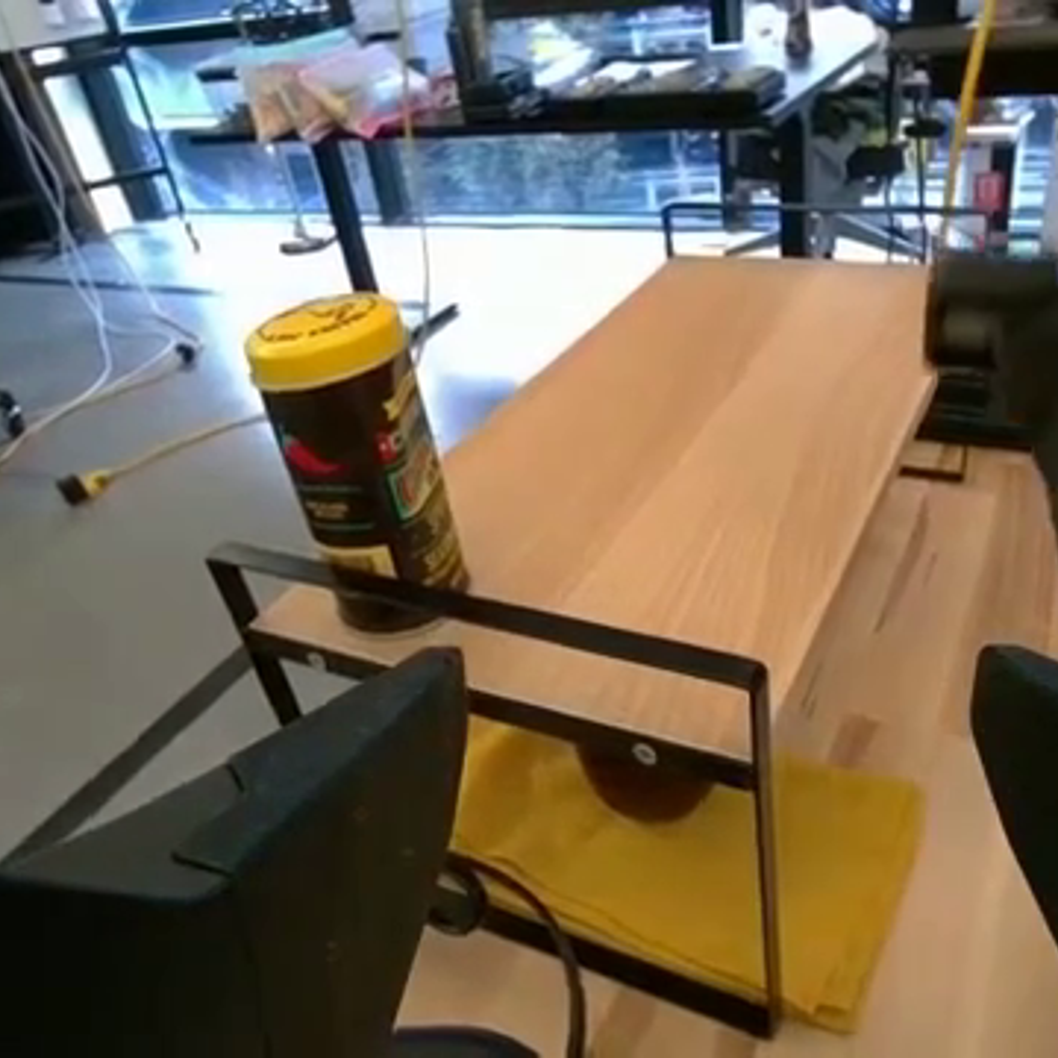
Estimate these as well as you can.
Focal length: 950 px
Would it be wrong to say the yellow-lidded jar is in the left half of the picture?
no
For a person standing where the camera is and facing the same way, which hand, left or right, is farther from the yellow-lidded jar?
right
